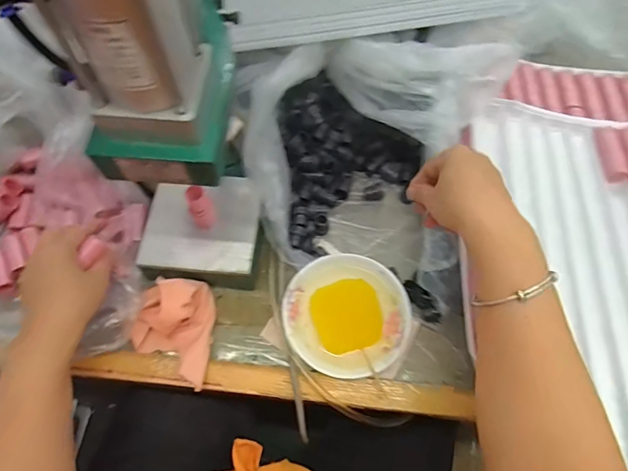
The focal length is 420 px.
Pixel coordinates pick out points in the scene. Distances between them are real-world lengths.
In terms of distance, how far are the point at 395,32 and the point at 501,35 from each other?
12.2 cm

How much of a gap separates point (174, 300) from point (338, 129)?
0.281 meters

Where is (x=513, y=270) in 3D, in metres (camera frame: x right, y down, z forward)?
(0.146, 0.026, 0.309)

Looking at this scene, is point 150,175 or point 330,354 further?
point 330,354

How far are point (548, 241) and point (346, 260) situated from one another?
218 mm

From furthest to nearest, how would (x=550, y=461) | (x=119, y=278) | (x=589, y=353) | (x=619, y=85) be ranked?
(x=619, y=85) → (x=119, y=278) → (x=589, y=353) → (x=550, y=461)

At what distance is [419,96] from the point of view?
0.457 metres

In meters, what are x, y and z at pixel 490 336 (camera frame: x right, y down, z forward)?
(0.135, 0.077, 0.321)

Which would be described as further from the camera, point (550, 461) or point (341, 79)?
point (341, 79)

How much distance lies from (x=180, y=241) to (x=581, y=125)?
0.509m

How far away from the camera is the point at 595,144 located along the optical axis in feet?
1.697

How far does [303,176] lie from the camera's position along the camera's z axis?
522 mm

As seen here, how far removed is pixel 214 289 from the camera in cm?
48.4

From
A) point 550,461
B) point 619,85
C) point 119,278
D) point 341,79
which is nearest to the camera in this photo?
point 550,461

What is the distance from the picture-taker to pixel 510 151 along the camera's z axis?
492 mm

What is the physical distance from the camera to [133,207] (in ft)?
1.610

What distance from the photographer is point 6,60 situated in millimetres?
443

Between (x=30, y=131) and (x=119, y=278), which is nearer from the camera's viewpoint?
(x=119, y=278)

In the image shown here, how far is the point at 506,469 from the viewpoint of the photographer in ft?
0.968

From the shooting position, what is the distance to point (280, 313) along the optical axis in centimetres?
45.2

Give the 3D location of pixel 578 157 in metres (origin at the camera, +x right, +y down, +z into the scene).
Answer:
(0.318, -0.094, 0.508)

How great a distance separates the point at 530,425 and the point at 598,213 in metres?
0.298

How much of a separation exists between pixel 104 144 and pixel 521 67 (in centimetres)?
54.1
